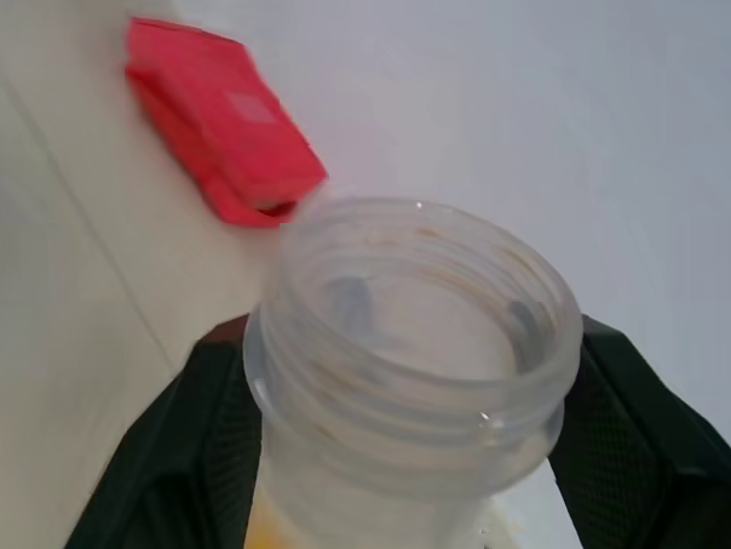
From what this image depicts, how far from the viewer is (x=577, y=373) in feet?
0.242

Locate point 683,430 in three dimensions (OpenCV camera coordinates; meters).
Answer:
(0.041, 0.020, 0.061)

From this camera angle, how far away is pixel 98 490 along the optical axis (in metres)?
0.058

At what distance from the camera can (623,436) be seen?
0.065 meters

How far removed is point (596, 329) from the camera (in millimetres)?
76

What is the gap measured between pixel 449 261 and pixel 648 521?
0.051 meters

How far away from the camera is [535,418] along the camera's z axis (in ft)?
0.231

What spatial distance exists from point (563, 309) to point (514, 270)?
11mm

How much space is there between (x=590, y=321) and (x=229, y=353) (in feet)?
0.187

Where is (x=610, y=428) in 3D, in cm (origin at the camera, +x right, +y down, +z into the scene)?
(3.4, 2.2, 6.7)

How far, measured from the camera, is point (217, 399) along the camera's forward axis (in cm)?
6.2

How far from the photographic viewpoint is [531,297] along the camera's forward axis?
85mm

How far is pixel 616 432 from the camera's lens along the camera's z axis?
6.6 cm

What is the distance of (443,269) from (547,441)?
0.117ft

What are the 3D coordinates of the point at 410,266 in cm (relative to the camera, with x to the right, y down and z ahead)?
(0.9, -0.2, 9.4)

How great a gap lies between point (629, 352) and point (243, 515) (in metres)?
0.062

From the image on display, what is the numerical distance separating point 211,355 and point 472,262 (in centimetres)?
5.0

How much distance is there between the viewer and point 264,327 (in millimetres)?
72
